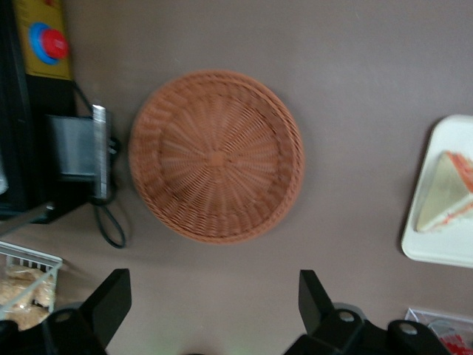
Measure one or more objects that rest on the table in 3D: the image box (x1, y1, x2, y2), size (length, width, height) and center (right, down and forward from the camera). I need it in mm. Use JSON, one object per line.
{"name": "round wicker basket", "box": [129, 70, 304, 244], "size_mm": [282, 280, 59], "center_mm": [-34, -31, 502]}

